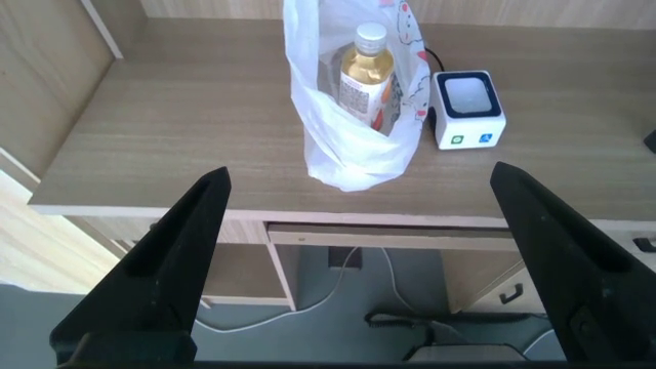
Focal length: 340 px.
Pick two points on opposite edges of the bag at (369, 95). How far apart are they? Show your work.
Real span ≈ 18.6 cm
Opposite edges: (291, 95), (428, 95)
Span in pixels = 428 - 291 = 137 px
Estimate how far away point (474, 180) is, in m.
0.507
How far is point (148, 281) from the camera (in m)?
0.079
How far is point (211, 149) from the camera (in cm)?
53.2
